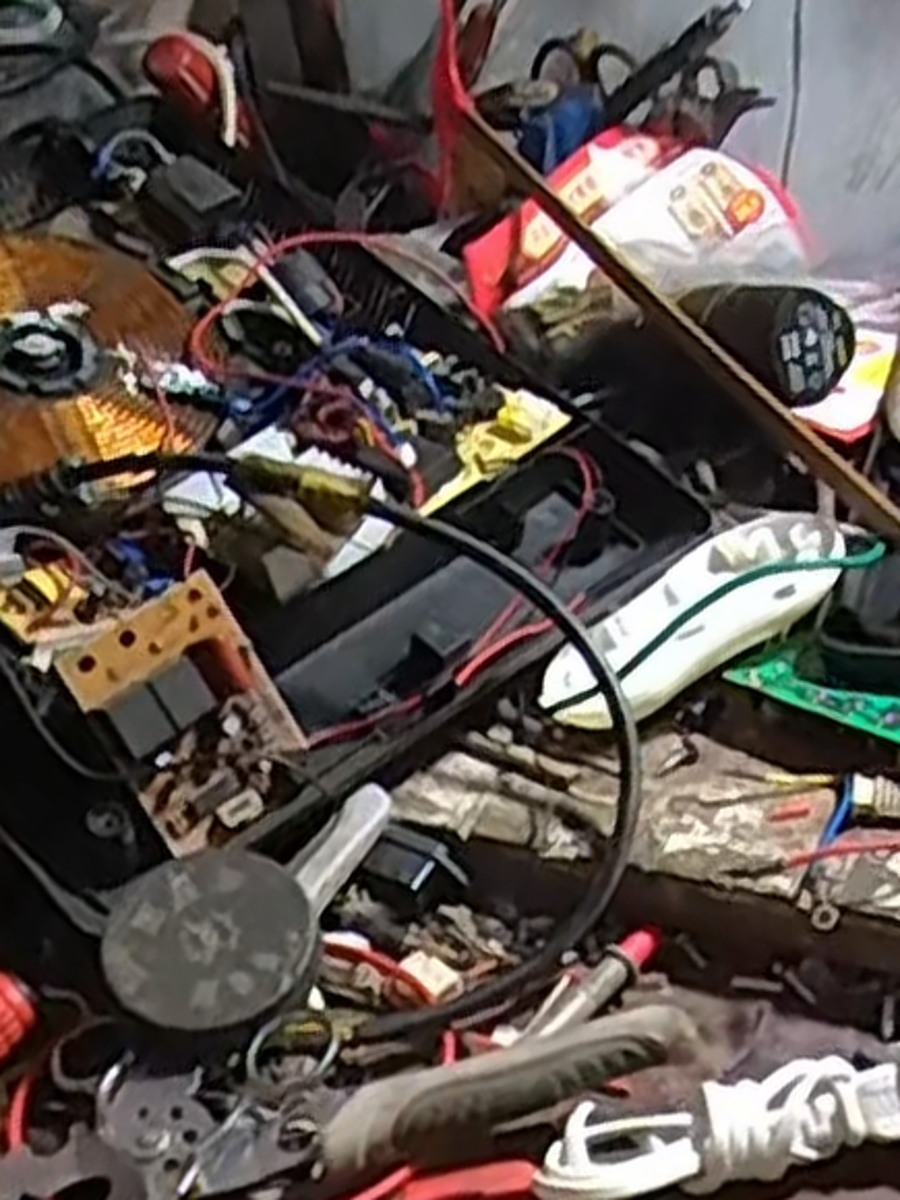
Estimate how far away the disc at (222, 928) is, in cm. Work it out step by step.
Edge pixels: (100, 941), (317, 939)
Physical span ≈ 6.0 cm
Span in the image = √((317 - 100)² + (941 - 939)²) = 217 px
Focal length ≈ 1500 px
Depth = focal length · physical span / span in the image = 1500 · 6.0 / 217 = 41.5 cm
